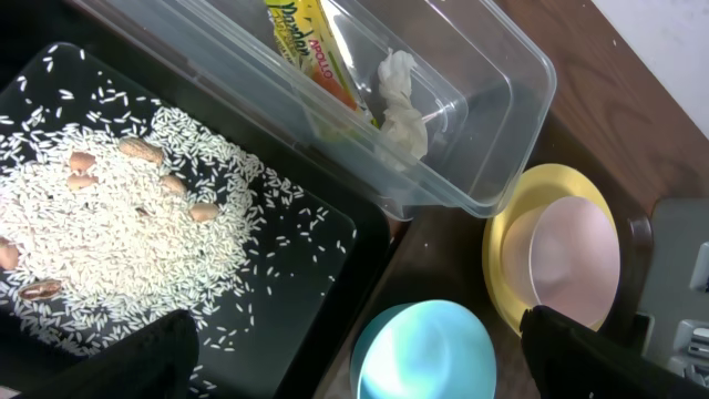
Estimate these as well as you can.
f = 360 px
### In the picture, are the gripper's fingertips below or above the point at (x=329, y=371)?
above

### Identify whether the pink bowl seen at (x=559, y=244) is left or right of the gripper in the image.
right

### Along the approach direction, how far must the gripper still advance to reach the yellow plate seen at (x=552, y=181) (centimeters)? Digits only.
27.2

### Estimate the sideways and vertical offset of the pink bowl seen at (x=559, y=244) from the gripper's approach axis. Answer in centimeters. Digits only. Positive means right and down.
(19.6, 11.7)

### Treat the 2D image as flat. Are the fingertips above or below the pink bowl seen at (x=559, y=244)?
below

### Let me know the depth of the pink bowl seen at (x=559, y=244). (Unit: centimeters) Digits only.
34.5

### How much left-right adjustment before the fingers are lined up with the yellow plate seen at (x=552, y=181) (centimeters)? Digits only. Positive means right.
20.3

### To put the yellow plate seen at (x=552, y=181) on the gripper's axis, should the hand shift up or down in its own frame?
down

